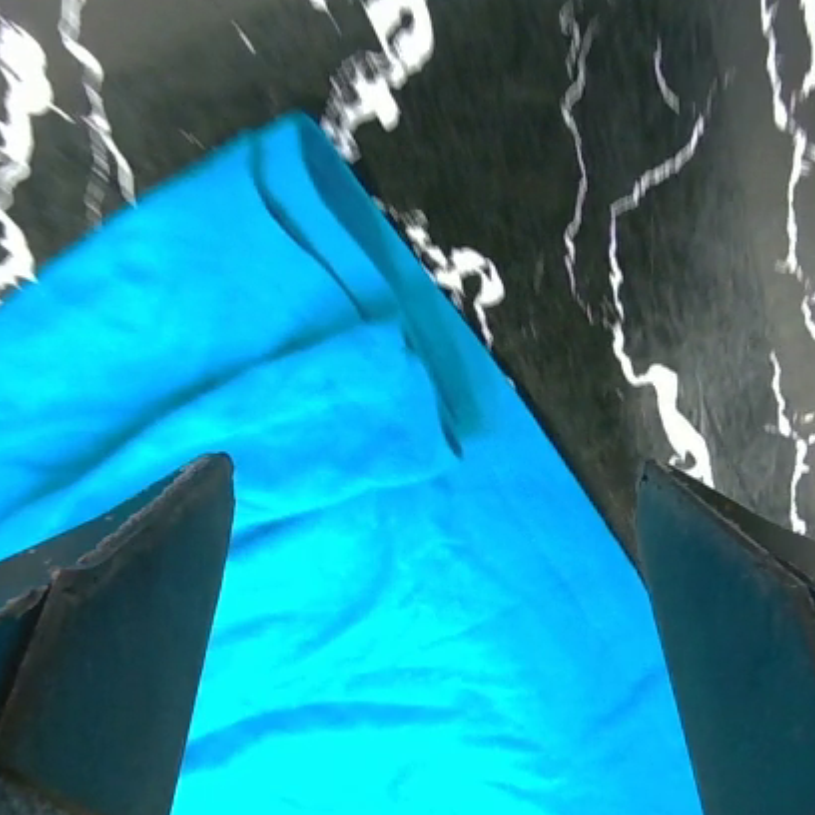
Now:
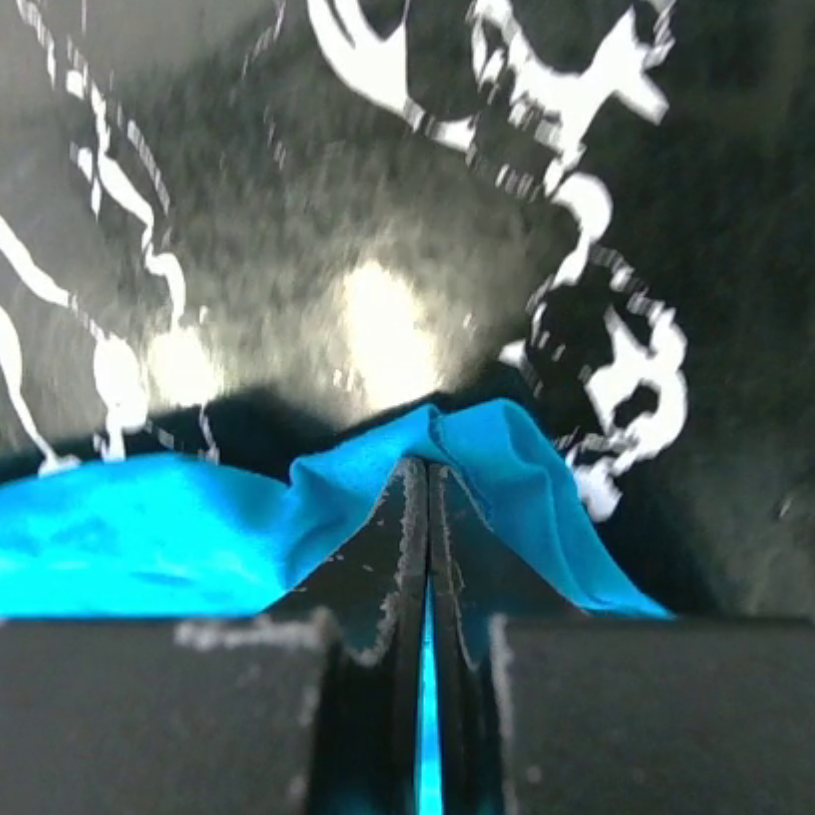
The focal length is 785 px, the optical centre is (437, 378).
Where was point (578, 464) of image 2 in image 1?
[367, 77]
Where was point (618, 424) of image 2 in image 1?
[391, 42]
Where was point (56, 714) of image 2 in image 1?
on the gripper
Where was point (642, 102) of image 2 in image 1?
out of view
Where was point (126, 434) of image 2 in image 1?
[28, 114]
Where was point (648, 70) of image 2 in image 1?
out of view
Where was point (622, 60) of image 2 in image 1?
out of view
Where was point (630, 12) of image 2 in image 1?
out of view
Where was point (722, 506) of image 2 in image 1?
[464, 98]
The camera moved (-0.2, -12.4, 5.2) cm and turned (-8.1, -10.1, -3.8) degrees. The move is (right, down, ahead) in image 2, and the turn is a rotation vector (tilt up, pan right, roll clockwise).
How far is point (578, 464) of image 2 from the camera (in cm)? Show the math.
Same point in image 1: (367, 77)
Lens distortion: small
Without the rotation = (367, 77) rotated by (8.1, 10.1, 3.8) degrees = (531, -59)
Shift in y = -59 - 464 = -523 px
Pixels from centre = -59 - 378 = -437 px
Depth = (focal length * move down - pixels from centre * move ahead) / shift = (785 * (-12.4) - (-437) * 5.2) / (-523) = (-9734 - (-2272.4)) / (-523) = -7461.6 / (-523) = 14.3 cm
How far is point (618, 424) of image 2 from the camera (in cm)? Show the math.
Same point in image 1: (391, 42)
Lens distortion: small
Without the rotation = (391, 42) rotated by (8.1, 10.1, 3.8) degrees = (560, -100)
Shift in y = -100 - 424 = -524 px
Pixels from centre = -100 - 378 = -478 px
Depth = (focal length * move down - pixels from centre * move ahead) / shift = (785 * (-12.4) - (-478) * 5.2) / (-524) = (-9734 - (-2485.6)) / (-524) = -7248.4 / (-524) = 13.8 cm
